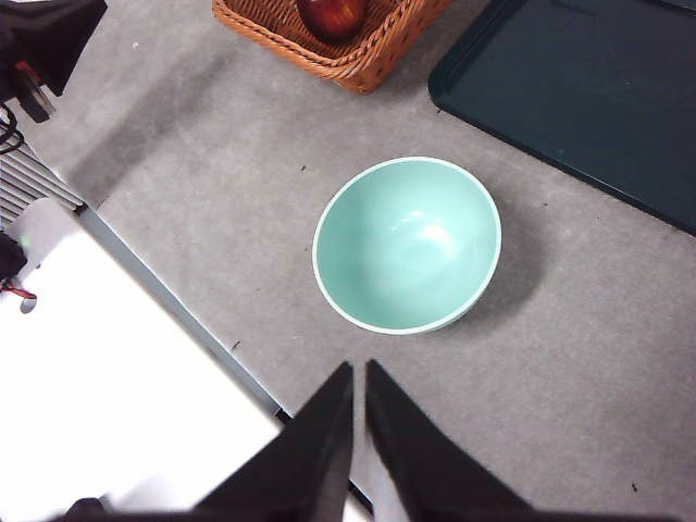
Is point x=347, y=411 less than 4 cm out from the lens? no
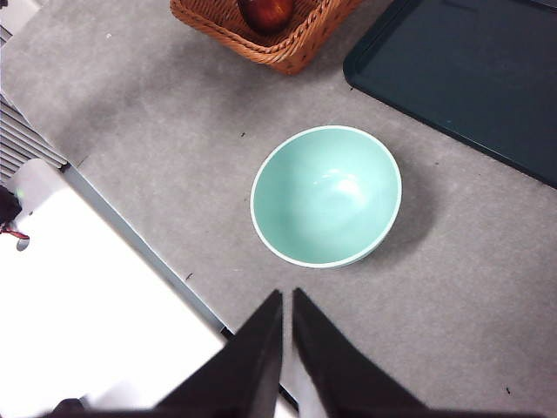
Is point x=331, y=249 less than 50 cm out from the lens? yes
